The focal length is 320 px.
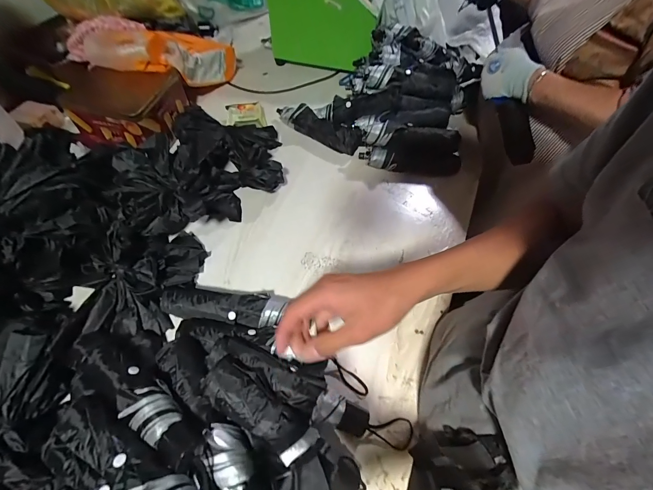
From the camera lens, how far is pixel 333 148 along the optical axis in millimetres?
749

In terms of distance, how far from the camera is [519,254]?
0.36 meters

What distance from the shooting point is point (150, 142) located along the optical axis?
0.58 m

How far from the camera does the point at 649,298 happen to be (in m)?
0.18

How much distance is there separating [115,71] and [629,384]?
913mm

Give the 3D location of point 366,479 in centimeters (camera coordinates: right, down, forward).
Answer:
(5.6, 32.3, 43.7)

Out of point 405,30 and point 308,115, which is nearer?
point 308,115

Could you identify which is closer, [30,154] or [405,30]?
[30,154]

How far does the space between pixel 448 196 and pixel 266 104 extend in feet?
1.71

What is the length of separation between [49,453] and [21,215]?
1.072 ft

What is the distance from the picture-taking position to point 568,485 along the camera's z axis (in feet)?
0.71

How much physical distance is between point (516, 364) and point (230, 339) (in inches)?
14.19

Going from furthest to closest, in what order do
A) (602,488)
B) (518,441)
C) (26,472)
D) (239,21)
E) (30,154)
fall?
(239,21) → (30,154) → (26,472) → (518,441) → (602,488)

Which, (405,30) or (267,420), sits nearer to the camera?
(267,420)

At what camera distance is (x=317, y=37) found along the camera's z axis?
3.032 feet

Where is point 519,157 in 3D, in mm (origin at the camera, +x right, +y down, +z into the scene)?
(402, -182, 663)

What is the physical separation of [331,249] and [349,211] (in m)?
0.10

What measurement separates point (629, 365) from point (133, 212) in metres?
0.61

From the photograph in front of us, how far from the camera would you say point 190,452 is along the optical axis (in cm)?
35.2

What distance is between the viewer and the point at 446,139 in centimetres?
69.8

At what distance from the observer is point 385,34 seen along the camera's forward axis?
784mm

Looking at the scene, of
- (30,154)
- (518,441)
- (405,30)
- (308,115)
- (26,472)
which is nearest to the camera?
(518,441)

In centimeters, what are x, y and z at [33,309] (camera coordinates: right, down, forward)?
(-45.2, 9.9, 49.0)
